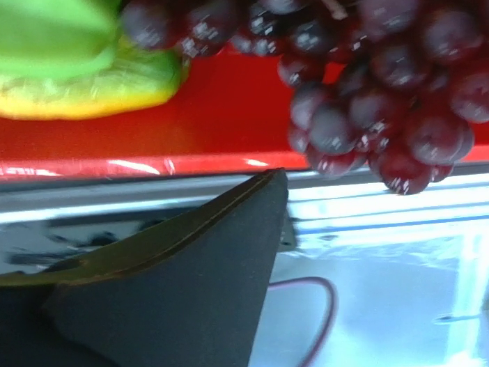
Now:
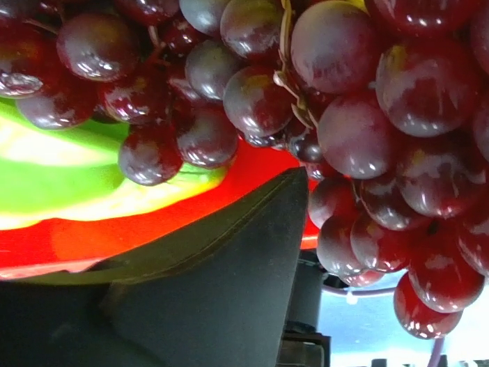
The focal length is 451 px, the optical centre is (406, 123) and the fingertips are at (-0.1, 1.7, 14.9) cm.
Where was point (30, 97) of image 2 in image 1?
out of view
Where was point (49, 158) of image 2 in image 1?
[37, 6]
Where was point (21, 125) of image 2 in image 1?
out of view
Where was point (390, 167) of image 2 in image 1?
[415, 24]
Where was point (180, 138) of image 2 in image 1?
[194, 10]
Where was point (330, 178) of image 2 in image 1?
[311, 82]
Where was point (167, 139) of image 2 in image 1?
[176, 10]
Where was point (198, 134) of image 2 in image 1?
[213, 8]
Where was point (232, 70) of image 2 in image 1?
out of view
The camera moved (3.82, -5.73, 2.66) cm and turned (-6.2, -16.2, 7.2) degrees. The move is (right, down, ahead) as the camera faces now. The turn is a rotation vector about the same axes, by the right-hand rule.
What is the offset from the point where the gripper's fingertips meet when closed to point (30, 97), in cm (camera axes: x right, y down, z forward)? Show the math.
Same point in image 1: out of view, so can't triangulate
Depth ≈ 13.2 cm
Right of the camera ≈ -11.2 cm
Down from the camera ≈ -0.8 cm
From the fingertips = (right, down, depth) − fingertips = (-11.2, -0.8, 13.2) − (-0.1, 1.7, 14.9) = (-11.1, -2.5, -1.7) cm
Between the fingers? no
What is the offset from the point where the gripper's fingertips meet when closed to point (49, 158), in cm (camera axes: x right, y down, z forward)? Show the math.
Same point in image 1: (37, 6)
Lens distortion: small
Corrected for the turn = (37, 6) rotated by (6.2, 16.2, -7.2) degrees = (195, 10)
Disparity in y = 10 − 158 = -148 px
Pixels from centre = 10 − 123 = -113 px
Depth = (focal length × move down − pixels from centre × move ahead) ÷ disparity = (451 × (-5.73) − (-113) × 2.66) ÷ (-148) = (-2584.23 − (-300.58)) ÷ (-148) = -2283.65 ÷ (-148) = 15.4 cm
Right of the camera ≈ -12.4 cm
Down from the camera ≈ 1.2 cm
From the fingertips = (right, down, depth) − fingertips = (-12.4, 1.2, 15.4) − (-0.1, 1.7, 14.9) = (-12.3, -0.5, 0.5) cm
Between the fingers? no
